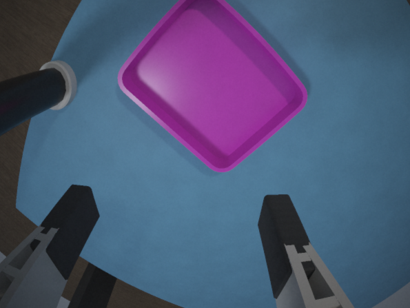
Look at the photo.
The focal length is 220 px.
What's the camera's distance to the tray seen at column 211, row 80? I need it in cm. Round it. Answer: That's 32 centimeters.
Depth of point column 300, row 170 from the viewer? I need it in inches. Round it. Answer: Close to 15 inches.
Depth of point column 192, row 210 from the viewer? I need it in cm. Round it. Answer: Approximately 44 centimeters.
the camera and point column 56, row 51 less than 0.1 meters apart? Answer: nope
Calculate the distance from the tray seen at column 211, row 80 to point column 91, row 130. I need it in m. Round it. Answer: That's roughly 0.24 meters.
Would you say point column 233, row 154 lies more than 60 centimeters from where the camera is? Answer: nope
